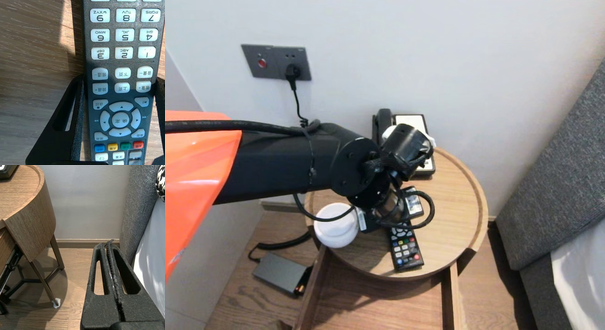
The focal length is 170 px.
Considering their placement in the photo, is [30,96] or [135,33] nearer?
[135,33]

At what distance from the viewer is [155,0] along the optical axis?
0.098 meters

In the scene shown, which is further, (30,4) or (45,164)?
(30,4)

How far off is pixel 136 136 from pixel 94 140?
0.035 m

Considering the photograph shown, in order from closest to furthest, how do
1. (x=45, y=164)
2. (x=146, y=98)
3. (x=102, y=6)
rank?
1. (x=45, y=164)
2. (x=102, y=6)
3. (x=146, y=98)

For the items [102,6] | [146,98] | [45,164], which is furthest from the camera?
[146,98]

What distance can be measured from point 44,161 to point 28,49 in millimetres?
75

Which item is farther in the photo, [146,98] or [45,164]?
[146,98]

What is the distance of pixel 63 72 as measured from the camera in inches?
5.10

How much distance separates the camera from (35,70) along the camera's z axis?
0.413 feet

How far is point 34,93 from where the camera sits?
0.434 feet

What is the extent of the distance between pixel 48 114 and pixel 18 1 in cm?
8.1

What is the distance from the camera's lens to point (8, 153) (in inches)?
5.84

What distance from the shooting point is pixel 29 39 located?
0.118m

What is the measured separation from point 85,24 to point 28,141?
104mm

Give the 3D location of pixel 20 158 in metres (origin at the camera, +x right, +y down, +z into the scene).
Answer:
(-0.052, 0.065, 0.152)

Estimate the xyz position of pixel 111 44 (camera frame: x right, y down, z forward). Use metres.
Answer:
(0.019, -0.025, 0.111)

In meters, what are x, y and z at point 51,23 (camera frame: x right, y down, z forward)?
(-0.020, -0.038, 0.116)

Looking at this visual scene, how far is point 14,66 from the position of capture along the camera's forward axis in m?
0.123

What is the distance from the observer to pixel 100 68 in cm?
11.8

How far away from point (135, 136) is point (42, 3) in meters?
0.120

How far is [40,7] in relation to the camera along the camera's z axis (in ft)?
0.367

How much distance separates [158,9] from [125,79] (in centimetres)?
5.0
